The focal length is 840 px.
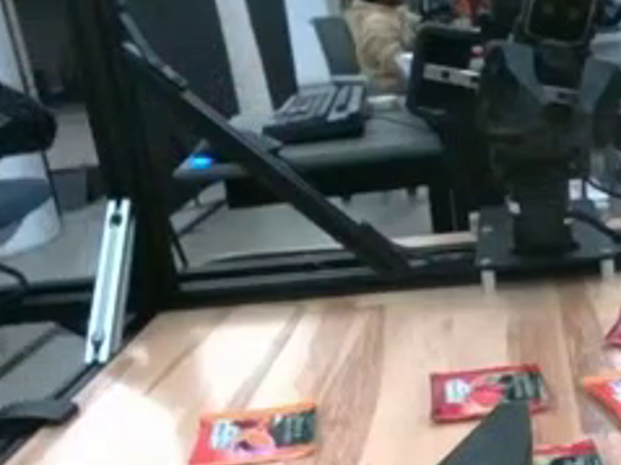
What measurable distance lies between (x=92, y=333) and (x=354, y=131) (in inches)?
24.48

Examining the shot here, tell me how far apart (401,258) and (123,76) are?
28.5cm

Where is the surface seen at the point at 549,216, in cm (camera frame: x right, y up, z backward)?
(21.5, 1.5, -73.8)

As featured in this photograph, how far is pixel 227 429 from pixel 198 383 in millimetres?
94

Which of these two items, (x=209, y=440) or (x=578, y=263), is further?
(x=578, y=263)

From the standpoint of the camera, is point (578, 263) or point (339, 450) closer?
point (339, 450)

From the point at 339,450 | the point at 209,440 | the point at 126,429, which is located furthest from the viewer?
the point at 126,429

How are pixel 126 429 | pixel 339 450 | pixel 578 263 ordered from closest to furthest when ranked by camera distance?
pixel 339 450, pixel 126 429, pixel 578 263

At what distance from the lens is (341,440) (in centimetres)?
52.1

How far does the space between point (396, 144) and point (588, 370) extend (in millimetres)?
663

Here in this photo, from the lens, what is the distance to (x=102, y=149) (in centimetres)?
79.8

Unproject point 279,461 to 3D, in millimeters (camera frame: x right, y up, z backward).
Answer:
(-17, -136, -508)

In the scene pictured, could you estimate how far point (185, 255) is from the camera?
0.945 m

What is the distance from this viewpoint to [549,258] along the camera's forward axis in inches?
28.99

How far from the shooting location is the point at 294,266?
849 mm

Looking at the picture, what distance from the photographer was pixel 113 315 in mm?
757

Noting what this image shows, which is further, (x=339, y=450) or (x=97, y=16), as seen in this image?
(x=97, y=16)

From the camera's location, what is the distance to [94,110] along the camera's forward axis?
0.788m

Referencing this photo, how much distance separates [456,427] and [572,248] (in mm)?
296

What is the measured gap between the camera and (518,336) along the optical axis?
62.7 centimetres

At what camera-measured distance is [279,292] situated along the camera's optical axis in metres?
0.810

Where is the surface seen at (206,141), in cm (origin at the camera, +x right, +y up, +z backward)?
(-8.5, 7.8, -78.7)

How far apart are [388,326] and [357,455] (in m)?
0.205
